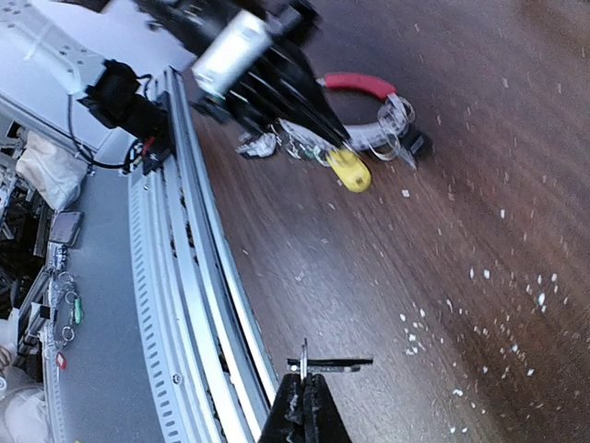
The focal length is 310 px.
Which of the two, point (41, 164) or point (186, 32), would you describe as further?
point (41, 164)

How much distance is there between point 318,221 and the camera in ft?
0.822

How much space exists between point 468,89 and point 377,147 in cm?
9.5

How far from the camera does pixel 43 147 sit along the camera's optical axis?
54.6 centimetres

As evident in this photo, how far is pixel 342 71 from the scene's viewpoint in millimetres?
301

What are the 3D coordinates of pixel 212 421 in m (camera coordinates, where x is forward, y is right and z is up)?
(0.229, -0.076, -0.179)

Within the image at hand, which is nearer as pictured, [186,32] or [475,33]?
[186,32]

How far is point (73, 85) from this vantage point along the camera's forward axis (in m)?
0.324

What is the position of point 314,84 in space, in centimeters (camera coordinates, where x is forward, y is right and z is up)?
(18.7, 1.0, 8.5)

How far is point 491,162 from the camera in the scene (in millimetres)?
191

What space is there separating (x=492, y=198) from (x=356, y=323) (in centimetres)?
12.6

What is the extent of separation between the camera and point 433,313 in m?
0.179

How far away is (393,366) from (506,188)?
14.0cm

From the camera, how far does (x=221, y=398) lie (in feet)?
0.767

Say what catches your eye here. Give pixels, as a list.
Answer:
- thin key (336, 365)
- keyring (361, 83)

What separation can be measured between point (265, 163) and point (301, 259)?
0.114 m

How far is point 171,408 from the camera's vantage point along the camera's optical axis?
0.830ft
